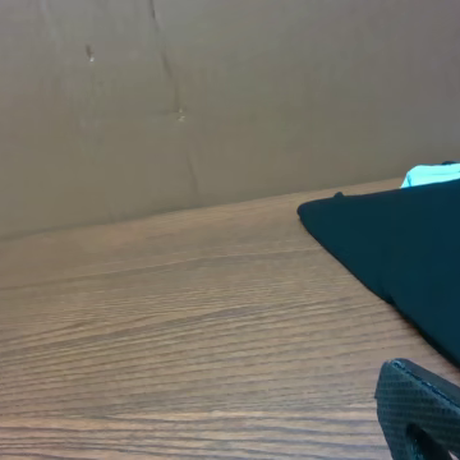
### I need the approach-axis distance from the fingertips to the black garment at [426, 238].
Around 30.0 cm

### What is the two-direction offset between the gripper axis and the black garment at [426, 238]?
24.1 cm right, 10.8 cm down

